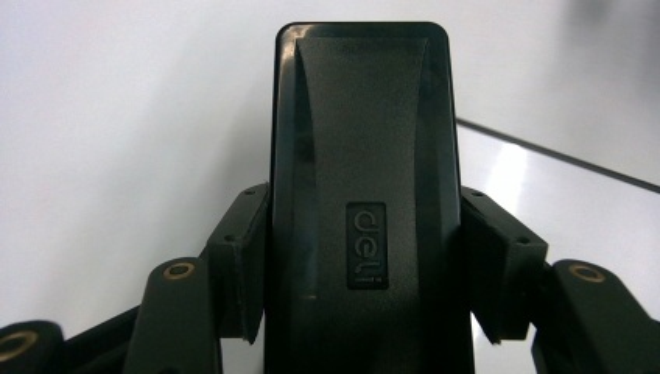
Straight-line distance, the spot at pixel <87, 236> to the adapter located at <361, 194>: 13 centimeters.
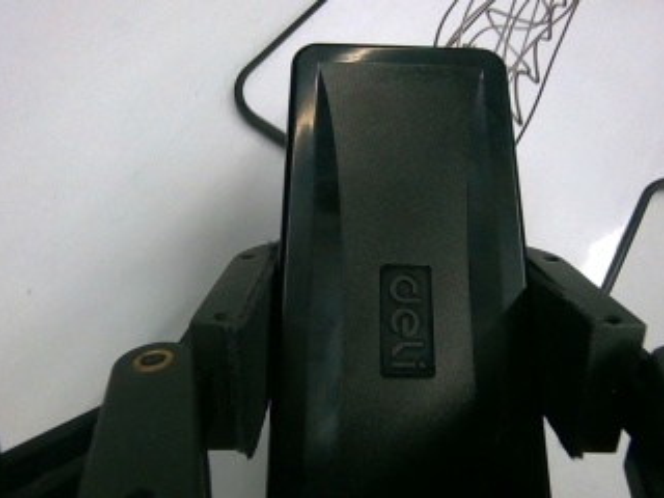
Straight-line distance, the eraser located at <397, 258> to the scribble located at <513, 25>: 18 centimeters.
